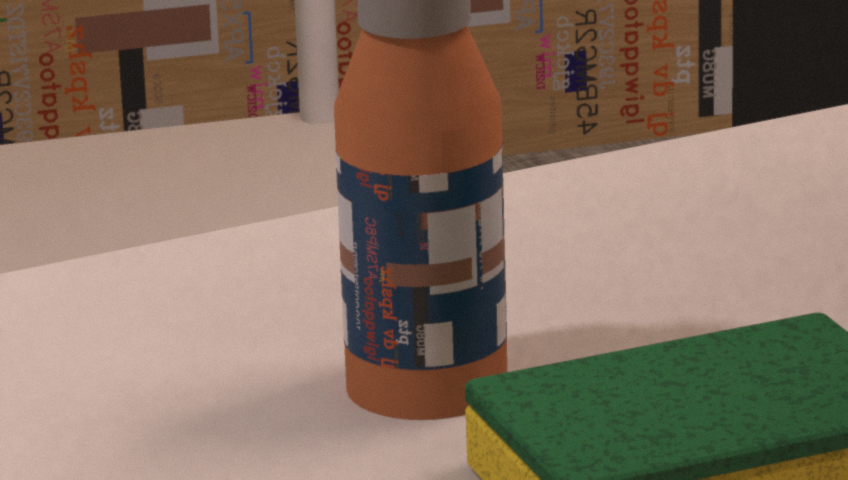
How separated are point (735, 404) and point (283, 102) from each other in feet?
8.821

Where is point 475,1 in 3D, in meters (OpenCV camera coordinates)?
(0.053, -0.247, 3.557)

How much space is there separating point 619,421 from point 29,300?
0.224 meters

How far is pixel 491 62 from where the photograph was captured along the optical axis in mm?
3586

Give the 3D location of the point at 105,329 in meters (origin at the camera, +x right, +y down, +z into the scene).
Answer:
(-0.092, 0.026, 0.996)

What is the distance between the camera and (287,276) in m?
1.028

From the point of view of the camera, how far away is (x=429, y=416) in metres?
0.933

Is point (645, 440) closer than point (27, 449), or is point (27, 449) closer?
point (645, 440)

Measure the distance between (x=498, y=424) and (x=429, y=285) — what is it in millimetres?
58

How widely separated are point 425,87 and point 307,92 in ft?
4.977

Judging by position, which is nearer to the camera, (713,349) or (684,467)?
(684,467)

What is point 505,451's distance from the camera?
87.4 cm

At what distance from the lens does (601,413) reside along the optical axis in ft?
2.871

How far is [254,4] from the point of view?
3.504 metres

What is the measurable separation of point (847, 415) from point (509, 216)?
0.219m

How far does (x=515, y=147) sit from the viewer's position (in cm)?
362.8

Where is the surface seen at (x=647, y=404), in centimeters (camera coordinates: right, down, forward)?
(5.7, 4.2, 87.9)

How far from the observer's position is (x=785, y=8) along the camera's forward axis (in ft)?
7.632

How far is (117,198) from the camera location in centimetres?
230.2

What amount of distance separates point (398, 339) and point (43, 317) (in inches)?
5.20
